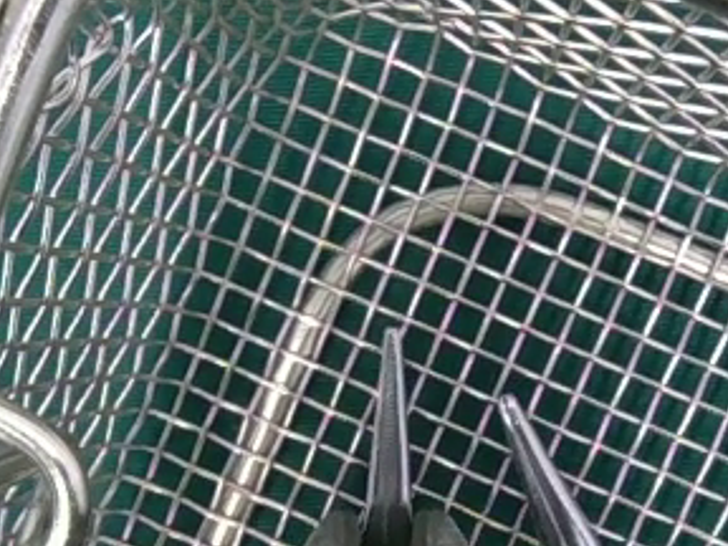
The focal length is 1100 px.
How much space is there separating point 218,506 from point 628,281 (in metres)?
0.064

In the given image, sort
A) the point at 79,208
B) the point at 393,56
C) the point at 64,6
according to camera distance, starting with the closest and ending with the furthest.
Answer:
the point at 64,6, the point at 79,208, the point at 393,56

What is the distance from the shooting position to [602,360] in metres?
0.145

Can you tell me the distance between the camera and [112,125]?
115 mm

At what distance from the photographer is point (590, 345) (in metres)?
0.147

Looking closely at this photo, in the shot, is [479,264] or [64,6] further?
[479,264]

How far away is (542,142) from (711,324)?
3.3cm

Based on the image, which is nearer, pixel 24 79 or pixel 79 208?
pixel 24 79

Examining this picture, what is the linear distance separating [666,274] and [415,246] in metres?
0.034

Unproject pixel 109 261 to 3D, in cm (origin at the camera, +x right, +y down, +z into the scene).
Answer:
(-2.9, -0.1, 12.8)

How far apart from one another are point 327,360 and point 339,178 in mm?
25

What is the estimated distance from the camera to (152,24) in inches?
4.26

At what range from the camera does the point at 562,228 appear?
14.8 cm

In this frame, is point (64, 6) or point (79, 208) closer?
point (64, 6)

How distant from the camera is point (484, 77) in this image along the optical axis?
0.481ft

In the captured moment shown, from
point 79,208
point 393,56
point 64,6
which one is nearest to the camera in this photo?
point 64,6

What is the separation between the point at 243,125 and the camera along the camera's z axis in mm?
145

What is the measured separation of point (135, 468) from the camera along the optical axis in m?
0.155

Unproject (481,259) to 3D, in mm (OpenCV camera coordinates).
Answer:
(16, -2, 149)

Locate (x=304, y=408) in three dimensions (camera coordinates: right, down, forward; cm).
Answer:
(-0.8, 1.9, 15.2)

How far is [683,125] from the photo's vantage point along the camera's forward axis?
136mm

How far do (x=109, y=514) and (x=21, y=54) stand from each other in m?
0.085
